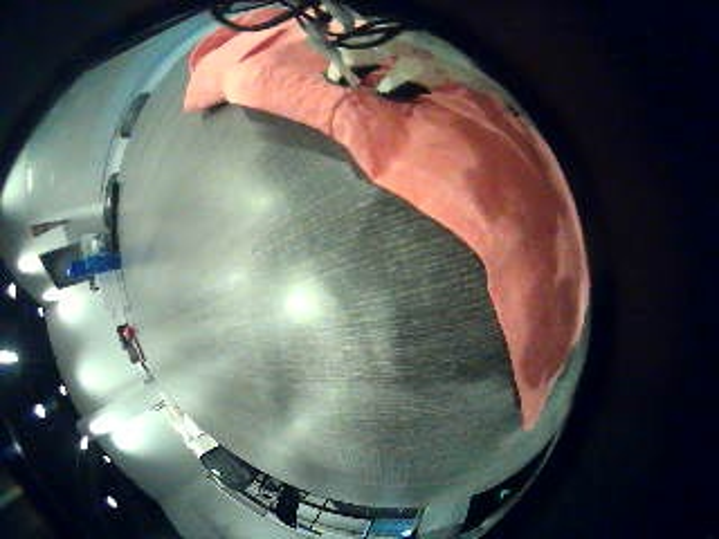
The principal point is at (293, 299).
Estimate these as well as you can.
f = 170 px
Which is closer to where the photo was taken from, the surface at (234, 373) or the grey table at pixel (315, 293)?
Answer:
grey table at pixel (315, 293)
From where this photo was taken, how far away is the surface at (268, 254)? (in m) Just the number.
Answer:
0.082
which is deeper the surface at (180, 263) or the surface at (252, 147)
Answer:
surface at (180, 263)
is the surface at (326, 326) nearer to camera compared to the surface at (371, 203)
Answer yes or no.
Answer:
no
